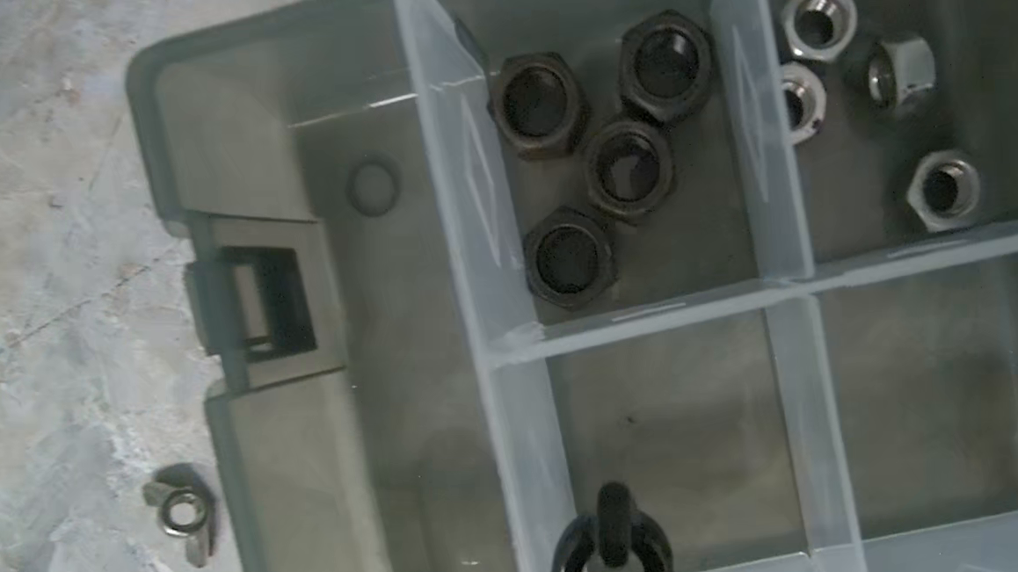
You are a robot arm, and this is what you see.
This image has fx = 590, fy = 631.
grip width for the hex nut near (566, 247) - 24 millimetres
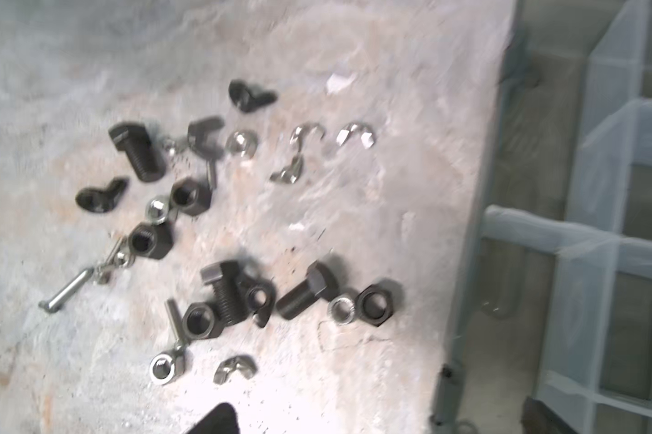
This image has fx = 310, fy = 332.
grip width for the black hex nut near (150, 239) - 33 millimetres
